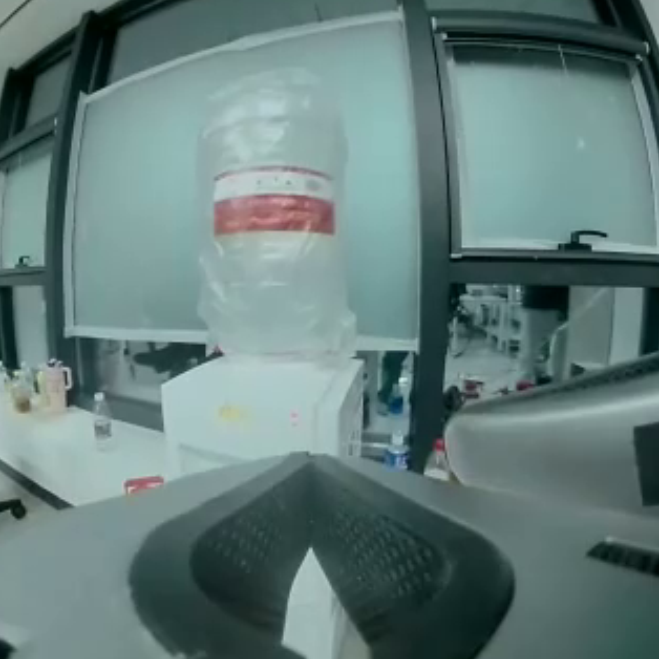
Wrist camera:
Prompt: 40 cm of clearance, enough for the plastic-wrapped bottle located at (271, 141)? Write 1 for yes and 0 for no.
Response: 1

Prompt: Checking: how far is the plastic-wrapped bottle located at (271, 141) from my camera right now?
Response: about 45 cm

